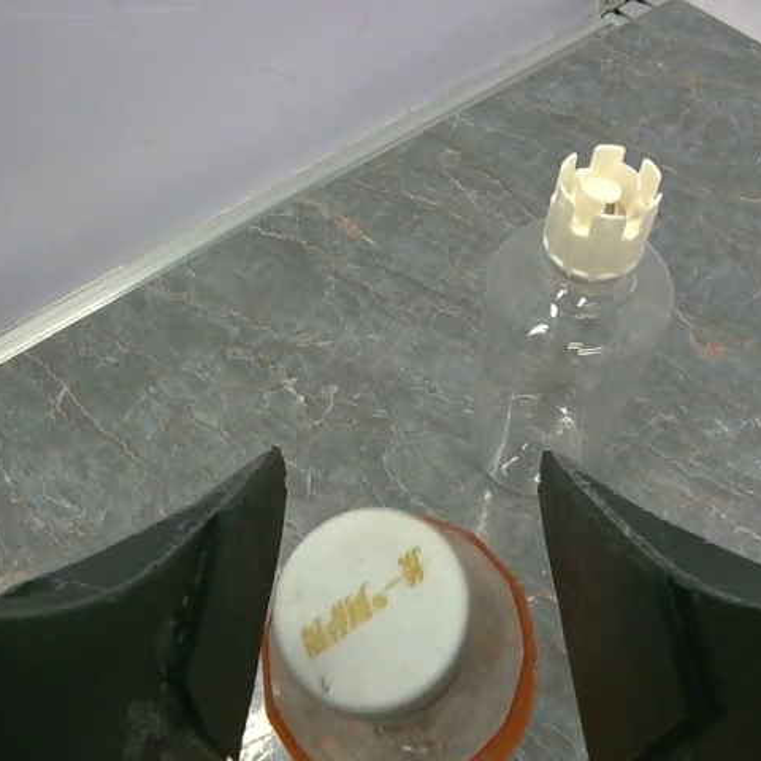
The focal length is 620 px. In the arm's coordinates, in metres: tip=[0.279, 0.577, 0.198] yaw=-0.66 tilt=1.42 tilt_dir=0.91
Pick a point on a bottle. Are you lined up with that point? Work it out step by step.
Bottle: pixel (576, 289)
Where the gripper would land, going straight down: (424, 618)
Offset right in the image ≈ 0.053 m
Offset up in the image ≈ 0.072 m
Image right, in the arm's axes = (cos(yaw), sin(yaw)) = (cos(-0.66), sin(-0.66)) = (0.790, -0.613)
Image up, in the arm's axes = (-sin(yaw), cos(yaw)) = (0.613, 0.790)
Move = offset right * image right + offset up * image up = 0.053 * (0.790, -0.613) + 0.072 * (0.613, 0.790) = (0.086, 0.024) m
Goal = tip + move = (0.279, 0.577) + (0.086, 0.024) = (0.365, 0.601) m
Distance to move = sqrt(0.086^2 + 0.024^2) = 0.089 m
Lined up (within 0.02 m)? 0.089 >= 0.02, so no
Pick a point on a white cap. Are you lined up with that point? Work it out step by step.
White cap: pixel (604, 205)
Where the gripper would land, going straight down: (424, 618)
Offset right in the image ≈ 0.056 m
Offset up in the image ≈ 0.076 m
Image right, in the arm's axes = (cos(yaw), sin(yaw)) = (cos(-0.66), sin(-0.66)) = (0.790, -0.613)
Image up, in the arm's axes = (-sin(yaw), cos(yaw)) = (0.613, 0.790)
Move = offset right * image right + offset up * image up = 0.056 * (0.790, -0.613) + 0.076 * (0.613, 0.790) = (0.091, 0.026) m
Goal = tip + move = (0.279, 0.577) + (0.091, 0.026) = (0.370, 0.603) m
Distance to move = sqrt(0.091^2 + 0.026^2) = 0.095 m
Lined up (within 0.02 m)? 0.095 >= 0.02, so no
